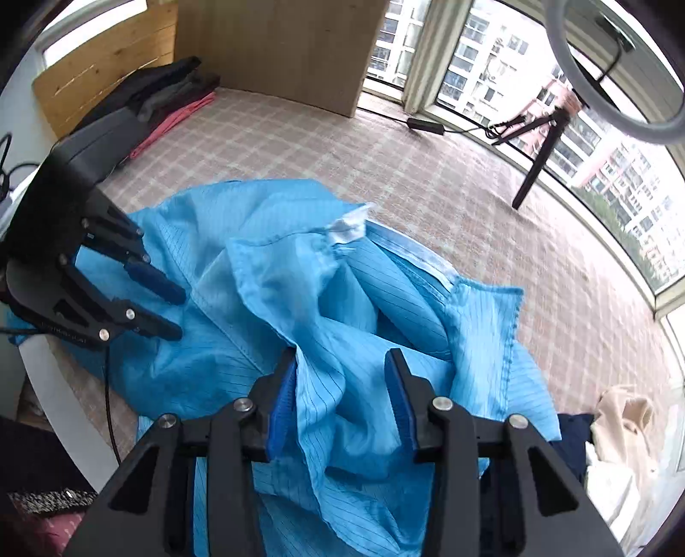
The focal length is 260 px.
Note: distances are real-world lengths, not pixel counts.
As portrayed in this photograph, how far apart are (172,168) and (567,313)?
0.613m

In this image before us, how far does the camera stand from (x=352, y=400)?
0.397 feet

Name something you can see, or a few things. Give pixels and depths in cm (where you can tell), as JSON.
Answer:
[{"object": "dark navy garment", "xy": [570, 433]}, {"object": "tripod", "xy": [544, 152], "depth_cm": 27.5}]

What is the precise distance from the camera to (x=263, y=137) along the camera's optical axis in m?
0.342

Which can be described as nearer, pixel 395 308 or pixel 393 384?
pixel 393 384

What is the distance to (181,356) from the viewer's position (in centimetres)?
14.1

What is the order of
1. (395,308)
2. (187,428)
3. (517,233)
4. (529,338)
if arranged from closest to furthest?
(187,428), (395,308), (529,338), (517,233)

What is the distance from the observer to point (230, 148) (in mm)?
324

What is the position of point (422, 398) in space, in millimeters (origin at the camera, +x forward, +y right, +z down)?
(81, 26, 38)

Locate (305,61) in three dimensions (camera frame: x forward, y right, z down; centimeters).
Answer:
(31.3, -6.4, -36.8)

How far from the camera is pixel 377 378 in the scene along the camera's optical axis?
0.124 metres

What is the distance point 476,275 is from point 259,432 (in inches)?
11.20

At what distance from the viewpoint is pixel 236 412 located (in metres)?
0.070

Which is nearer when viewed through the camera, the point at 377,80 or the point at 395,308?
the point at 395,308

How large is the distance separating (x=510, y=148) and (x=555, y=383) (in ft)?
1.491

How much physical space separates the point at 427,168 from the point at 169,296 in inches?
14.50

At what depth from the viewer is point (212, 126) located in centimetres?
34.9

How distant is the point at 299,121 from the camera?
1.219ft
